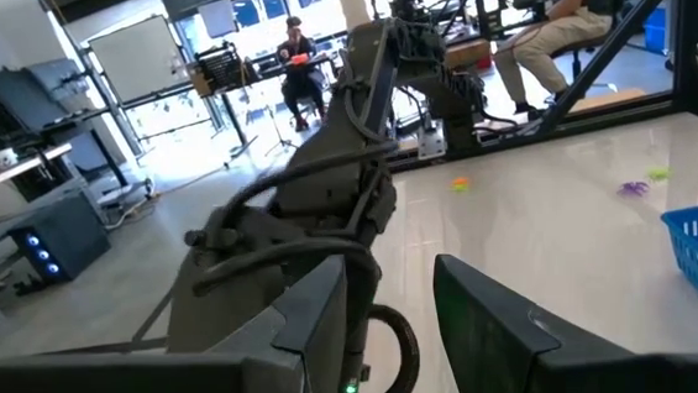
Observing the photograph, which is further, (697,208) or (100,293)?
(100,293)

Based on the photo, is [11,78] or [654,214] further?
[11,78]

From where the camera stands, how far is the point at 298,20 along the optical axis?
3.34 m

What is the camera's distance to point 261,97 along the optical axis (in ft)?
11.68

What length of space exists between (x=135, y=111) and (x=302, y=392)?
13.858 ft

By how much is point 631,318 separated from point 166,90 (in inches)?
154.43

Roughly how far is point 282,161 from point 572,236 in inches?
107.01

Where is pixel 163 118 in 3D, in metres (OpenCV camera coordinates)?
(-1.716, -0.726, 3.708)

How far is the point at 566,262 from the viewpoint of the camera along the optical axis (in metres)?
0.42

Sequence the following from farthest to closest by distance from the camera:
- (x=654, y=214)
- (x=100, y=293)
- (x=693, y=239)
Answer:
(x=100, y=293) > (x=654, y=214) > (x=693, y=239)

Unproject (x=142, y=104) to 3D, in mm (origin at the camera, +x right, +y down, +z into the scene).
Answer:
(-1894, -844, 3675)

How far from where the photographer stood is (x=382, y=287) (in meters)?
0.47

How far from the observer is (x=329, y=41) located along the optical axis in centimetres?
346.2

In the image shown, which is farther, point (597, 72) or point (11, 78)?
point (11, 78)

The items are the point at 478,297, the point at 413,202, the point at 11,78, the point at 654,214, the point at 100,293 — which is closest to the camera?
the point at 478,297

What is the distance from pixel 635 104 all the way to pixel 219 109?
3491 mm

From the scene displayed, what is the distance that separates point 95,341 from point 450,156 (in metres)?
1.74

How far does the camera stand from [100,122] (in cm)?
339.1

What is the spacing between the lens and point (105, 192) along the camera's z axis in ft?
10.63

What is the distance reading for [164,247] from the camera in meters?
2.33

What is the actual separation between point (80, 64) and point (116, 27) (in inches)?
20.39

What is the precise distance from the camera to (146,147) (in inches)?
148.89

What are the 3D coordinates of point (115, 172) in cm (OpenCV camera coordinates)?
(-195.8, -20.2, 334.6)
